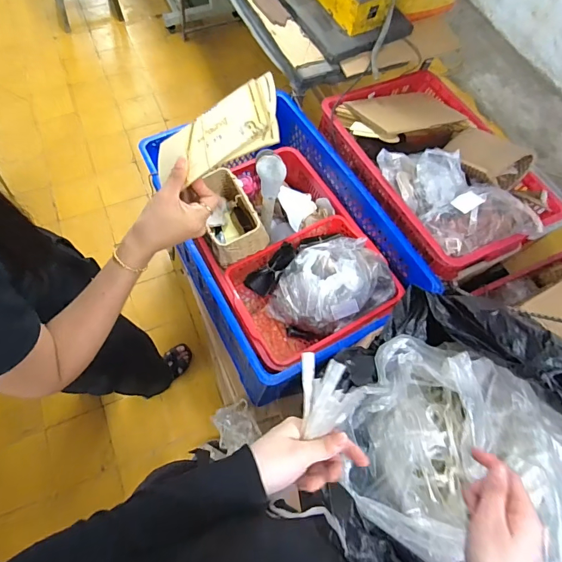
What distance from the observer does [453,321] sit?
2.501 ft

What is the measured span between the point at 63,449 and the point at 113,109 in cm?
146.6

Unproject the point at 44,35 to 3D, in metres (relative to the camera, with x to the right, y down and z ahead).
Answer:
(-1.228, -1.280, 1.838)

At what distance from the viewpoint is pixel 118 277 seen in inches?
18.62

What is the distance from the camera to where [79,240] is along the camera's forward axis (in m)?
1.64

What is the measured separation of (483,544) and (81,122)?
199.5 cm

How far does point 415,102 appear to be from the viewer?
3.974 feet

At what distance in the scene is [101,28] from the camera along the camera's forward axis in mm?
1963

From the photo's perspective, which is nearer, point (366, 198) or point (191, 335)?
point (366, 198)

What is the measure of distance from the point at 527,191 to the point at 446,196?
0.29 m

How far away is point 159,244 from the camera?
466 millimetres

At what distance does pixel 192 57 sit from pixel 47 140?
33.09 inches

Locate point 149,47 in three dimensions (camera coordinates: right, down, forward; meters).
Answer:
(-0.700, -1.251, 1.966)

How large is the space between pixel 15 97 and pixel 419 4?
5.701 ft

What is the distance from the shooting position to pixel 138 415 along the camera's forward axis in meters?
1.40

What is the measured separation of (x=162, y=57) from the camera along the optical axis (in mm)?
1940

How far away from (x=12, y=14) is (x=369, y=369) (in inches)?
95.81

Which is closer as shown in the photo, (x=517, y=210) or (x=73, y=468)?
(x=517, y=210)

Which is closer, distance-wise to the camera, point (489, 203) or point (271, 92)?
point (271, 92)

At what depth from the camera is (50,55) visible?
180.4 cm

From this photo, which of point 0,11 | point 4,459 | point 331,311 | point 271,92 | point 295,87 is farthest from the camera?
point 0,11

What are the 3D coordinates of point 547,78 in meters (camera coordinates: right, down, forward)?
(1.403, -1.094, 2.261)

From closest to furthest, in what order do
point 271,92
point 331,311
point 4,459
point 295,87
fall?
point 271,92 < point 331,311 < point 295,87 < point 4,459
